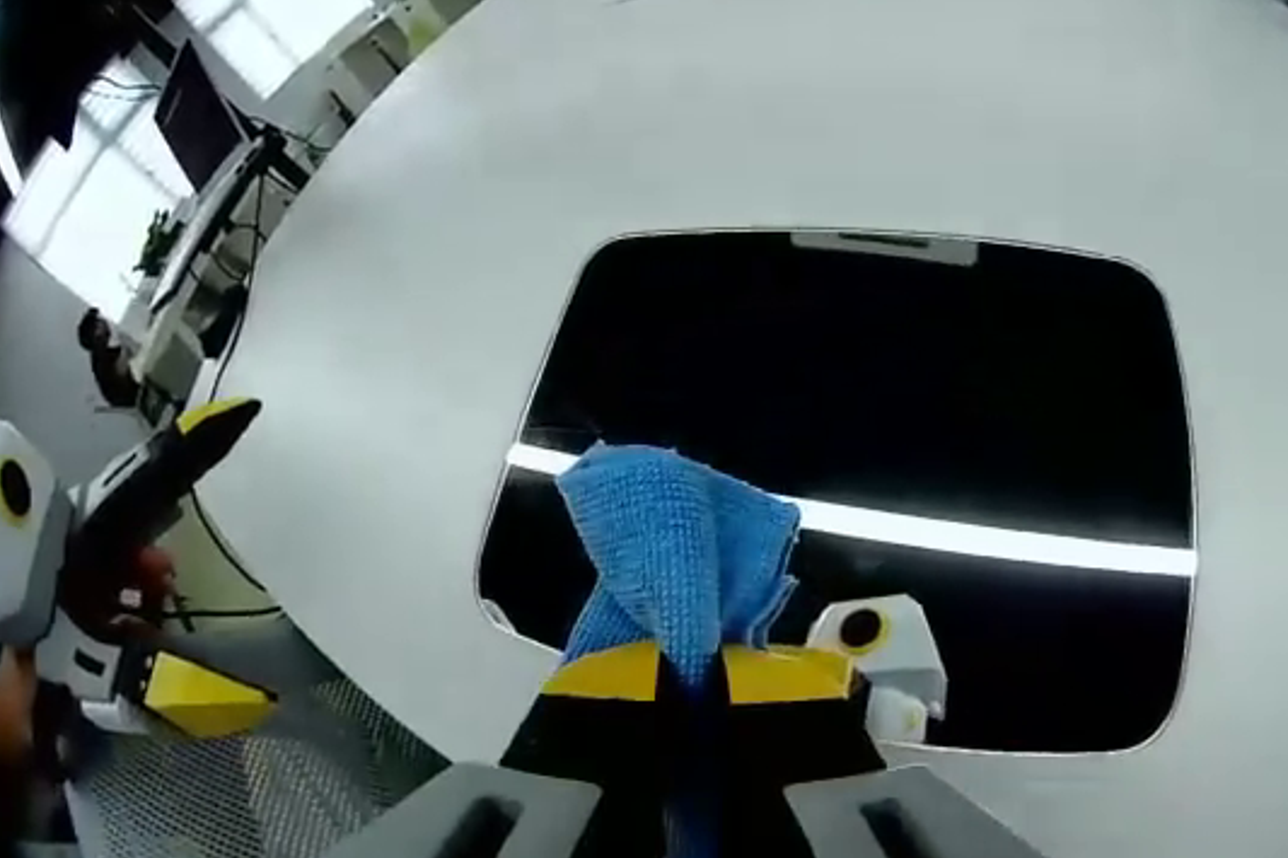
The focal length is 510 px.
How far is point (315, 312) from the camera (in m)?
0.324
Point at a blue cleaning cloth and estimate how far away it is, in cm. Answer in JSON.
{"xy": [687, 545], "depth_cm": 10.4}
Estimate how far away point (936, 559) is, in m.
0.118
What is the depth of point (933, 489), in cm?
12.5
